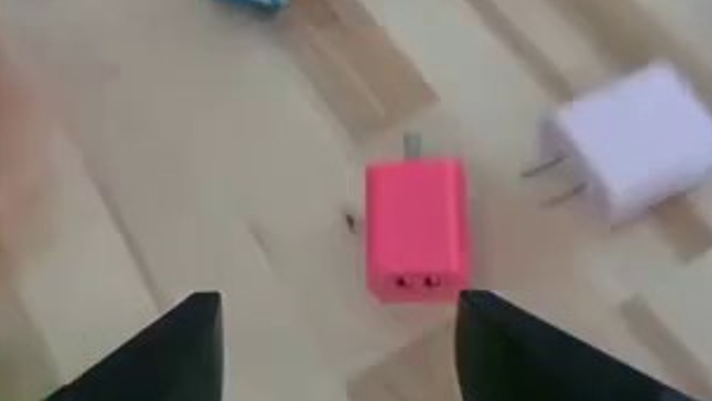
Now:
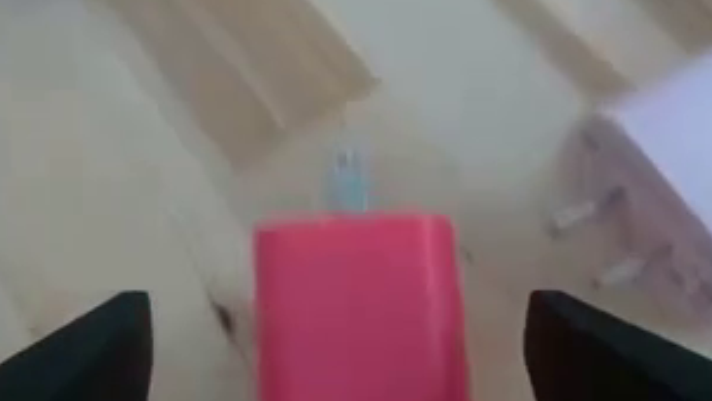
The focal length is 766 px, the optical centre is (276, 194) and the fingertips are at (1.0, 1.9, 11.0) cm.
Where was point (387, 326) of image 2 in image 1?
[430, 221]
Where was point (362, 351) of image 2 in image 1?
[415, 225]
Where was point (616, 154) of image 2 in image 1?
[560, 136]
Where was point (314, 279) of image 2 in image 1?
[395, 195]
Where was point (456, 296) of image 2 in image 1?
[460, 200]
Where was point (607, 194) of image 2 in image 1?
[555, 156]
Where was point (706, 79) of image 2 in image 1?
[606, 97]
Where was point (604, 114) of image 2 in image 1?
[553, 114]
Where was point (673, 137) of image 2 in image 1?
[582, 126]
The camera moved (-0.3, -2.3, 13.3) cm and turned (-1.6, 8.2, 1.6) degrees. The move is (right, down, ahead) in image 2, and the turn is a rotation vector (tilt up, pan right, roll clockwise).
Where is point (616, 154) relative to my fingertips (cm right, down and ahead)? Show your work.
Same point in image 1: (560, 136)
Lens distortion: small
Corrected for the turn = (560, 136) rotated by (1.6, -8.2, -1.6) degrees = (439, 111)
Disparity in x = 439 - 616 = -177 px
Pixels from centre = 439 - 276 = 163 px
Depth = (focal length * move right - pixels from centre * move ahead) / disparity = (766 * (-0.3) - 163 * 13.3) / (-177) = (-229.8 - 2167.9) / (-177) = -2397.7 / (-177) = 13.5 cm
Right of the camera = (x - centre x) * depth / focal length = (616 - 276) * 13.5 / 766 = 6.0 cm
Down from the camera = (y - centre y) * depth / focal length = (154 - 194) * 13.5 / 766 = -0.7 cm
Offset = (right, down, depth) - fingertips = (6.0, -0.7, 13.5) - (1.0, 1.9, 11.0) = (5.0, -2.6, 2.5) cm
If I closed now, would that point be between the fingertips? no
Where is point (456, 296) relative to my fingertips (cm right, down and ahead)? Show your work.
Same point in image 1: (460, 200)
Lens distortion: small
Corrected for the turn = (460, 200) rotated by (1.6, -8.2, -1.6) degrees = (347, 175)
Disparity in y = 175 - 296 = -121 px
Pixels from centre = 175 - 194 = -19 px
Depth = (focal length * move down - pixels from centre * move ahead) / disparity = (766 * (-2.3) - (-19) * 13.3) / (-121) = (-1761.8 - (-252.7)) / (-121) = -1509.1 / (-121) = 12.5 cm
Right of the camera = (x - centre x) * depth / focal length = (456 - 276) * 12.5 / 766 = 2.9 cm
Down from the camera = (y - centre y) * depth / focal length = (296 - 194) * 12.5 / 766 = 1.7 cm
Offset = (right, down, depth) - fingertips = (2.9, 1.7, 12.5) - (1.0, 1.9, 11.0) = (1.9, -0.2, 1.5) cm
If I closed now, would that point be between the fingertips? no
